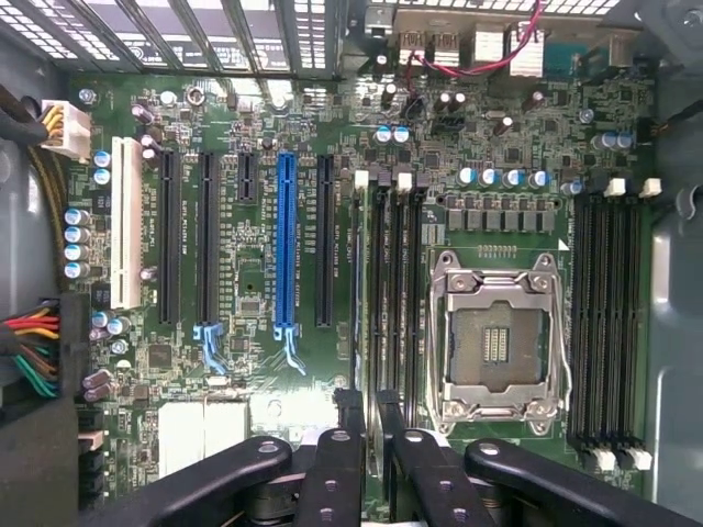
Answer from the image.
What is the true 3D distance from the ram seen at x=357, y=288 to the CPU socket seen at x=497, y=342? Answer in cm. 8.3cm
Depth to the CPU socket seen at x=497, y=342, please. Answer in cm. 24.0cm
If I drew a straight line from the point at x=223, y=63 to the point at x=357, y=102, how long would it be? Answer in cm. 7.2cm
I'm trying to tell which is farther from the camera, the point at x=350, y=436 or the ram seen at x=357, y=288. The ram seen at x=357, y=288
